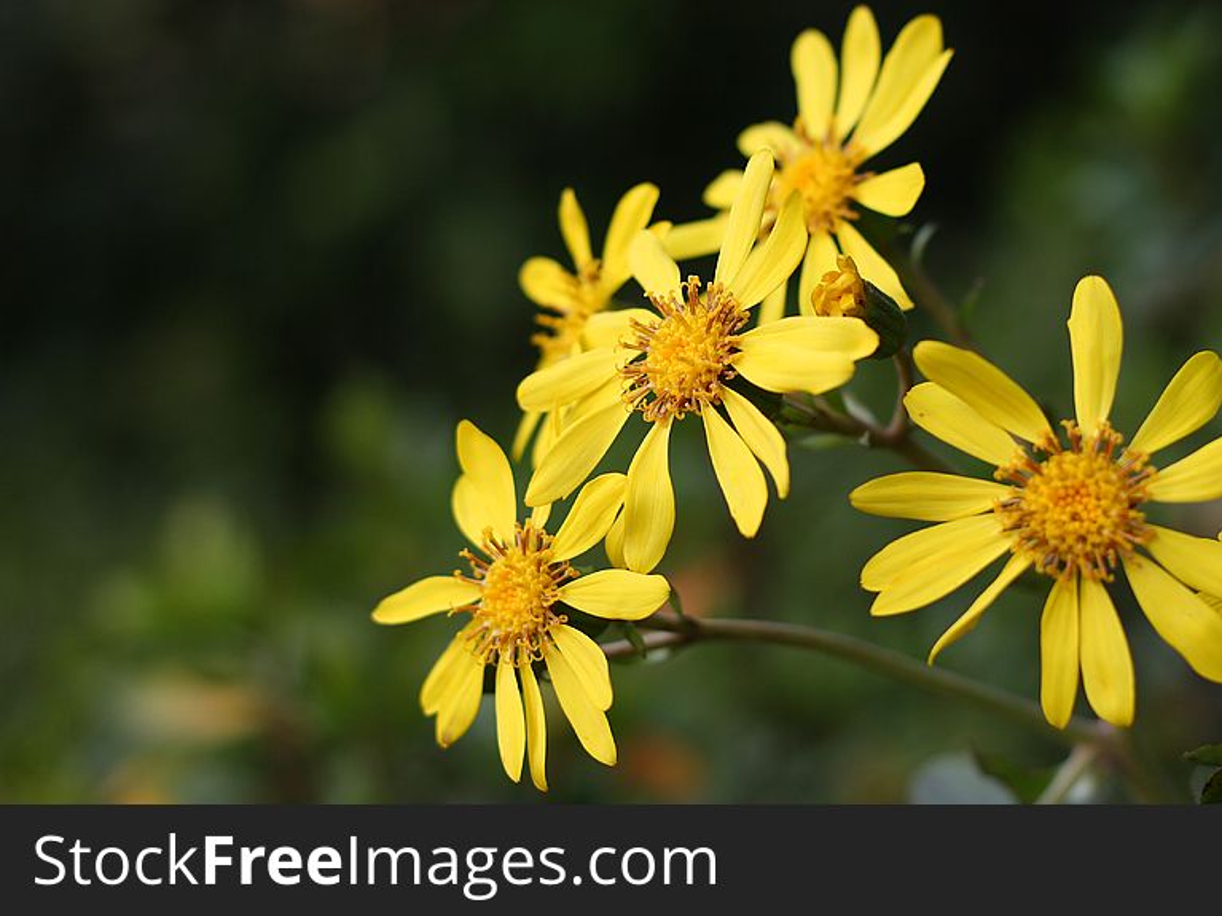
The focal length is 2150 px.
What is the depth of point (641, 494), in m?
0.26
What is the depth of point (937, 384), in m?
0.26
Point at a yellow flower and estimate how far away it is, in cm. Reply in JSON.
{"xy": [1073, 510], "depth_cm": 25.3}
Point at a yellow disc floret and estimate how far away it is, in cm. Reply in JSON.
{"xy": [1076, 504], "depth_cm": 25.5}
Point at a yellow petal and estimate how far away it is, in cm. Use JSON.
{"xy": [926, 496], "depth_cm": 25.7}
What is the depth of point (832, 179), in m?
0.30
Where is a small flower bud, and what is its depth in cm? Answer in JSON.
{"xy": [859, 305], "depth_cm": 26.3}
